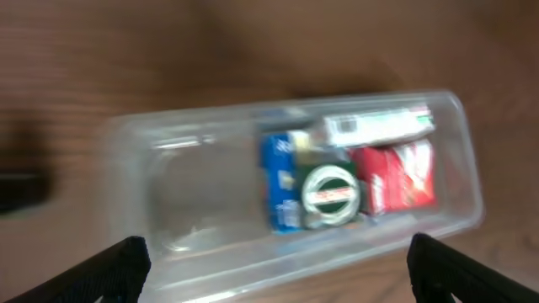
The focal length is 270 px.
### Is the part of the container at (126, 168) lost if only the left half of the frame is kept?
No

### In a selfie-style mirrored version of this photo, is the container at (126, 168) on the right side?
Yes

